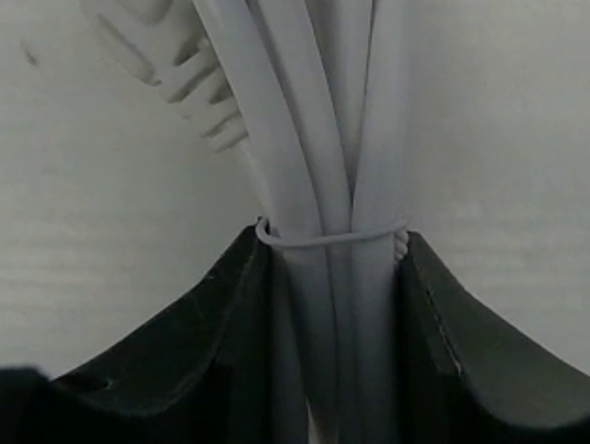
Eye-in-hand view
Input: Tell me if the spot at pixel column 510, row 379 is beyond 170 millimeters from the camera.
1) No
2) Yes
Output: 1
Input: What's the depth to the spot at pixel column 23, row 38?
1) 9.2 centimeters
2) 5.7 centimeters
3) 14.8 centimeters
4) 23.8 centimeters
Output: 3
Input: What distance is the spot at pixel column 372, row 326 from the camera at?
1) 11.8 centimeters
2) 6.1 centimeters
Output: 1
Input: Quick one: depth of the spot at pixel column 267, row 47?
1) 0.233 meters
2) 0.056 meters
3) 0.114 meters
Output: 3
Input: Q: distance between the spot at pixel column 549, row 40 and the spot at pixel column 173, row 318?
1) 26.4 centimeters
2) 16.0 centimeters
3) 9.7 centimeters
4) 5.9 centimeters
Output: 3
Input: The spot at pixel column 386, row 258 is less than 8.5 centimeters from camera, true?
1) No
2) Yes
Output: 1
